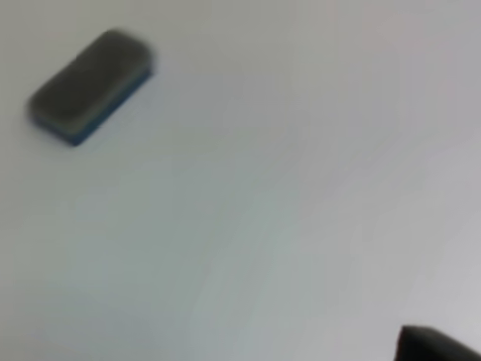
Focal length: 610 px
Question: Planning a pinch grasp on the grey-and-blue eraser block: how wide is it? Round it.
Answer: 6 centimeters

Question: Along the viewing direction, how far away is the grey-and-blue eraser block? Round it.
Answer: 49 centimeters

